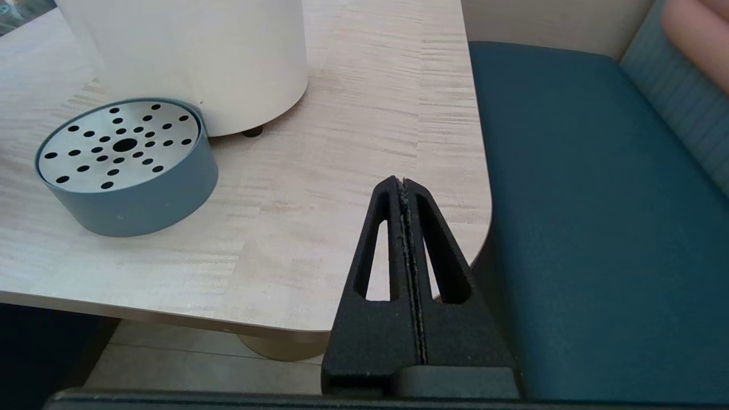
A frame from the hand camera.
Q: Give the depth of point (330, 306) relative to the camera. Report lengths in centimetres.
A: Close to 25.0 cm.
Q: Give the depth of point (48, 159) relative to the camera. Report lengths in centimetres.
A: Close to 27.5 cm.
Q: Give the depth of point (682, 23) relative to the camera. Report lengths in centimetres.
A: Close to 89.8 cm.
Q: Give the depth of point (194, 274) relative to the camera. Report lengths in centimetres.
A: Close to 26.5 cm.
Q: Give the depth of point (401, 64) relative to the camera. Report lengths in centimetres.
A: Close to 46.7 cm.
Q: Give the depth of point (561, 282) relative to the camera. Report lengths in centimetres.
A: Close to 58.1 cm.
